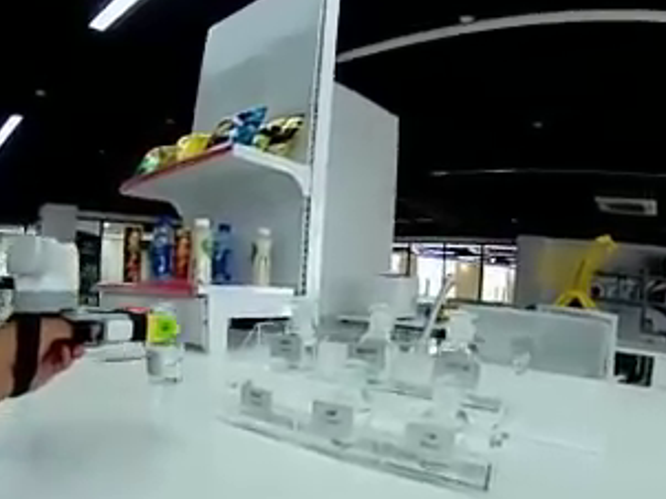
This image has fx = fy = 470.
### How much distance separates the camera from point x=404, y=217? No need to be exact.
around 5.7 meters

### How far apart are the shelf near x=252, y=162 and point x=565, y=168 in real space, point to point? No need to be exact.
around 4.6 meters

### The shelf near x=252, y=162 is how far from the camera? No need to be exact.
around 1.2 meters

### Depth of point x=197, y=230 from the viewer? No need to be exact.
around 1.2 meters

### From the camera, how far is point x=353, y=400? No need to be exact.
around 0.5 meters

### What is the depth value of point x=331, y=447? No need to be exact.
around 0.4 meters

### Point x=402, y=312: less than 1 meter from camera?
no

